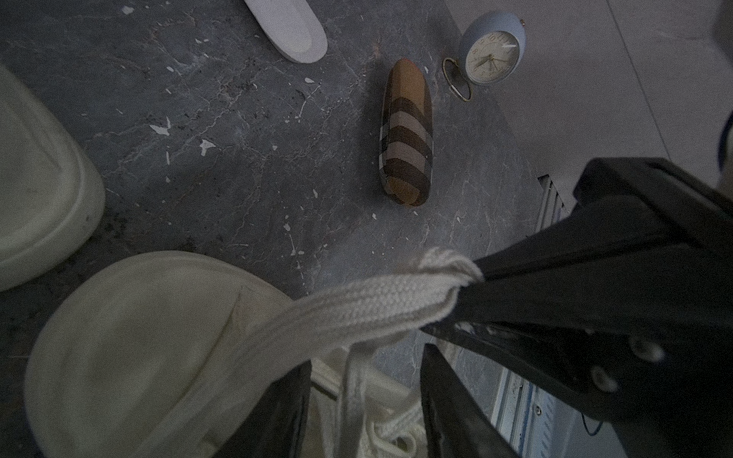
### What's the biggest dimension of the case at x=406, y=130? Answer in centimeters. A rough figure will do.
Roughly 15 centimetres

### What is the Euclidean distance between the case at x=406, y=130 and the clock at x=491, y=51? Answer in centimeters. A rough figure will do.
Roughly 23 centimetres

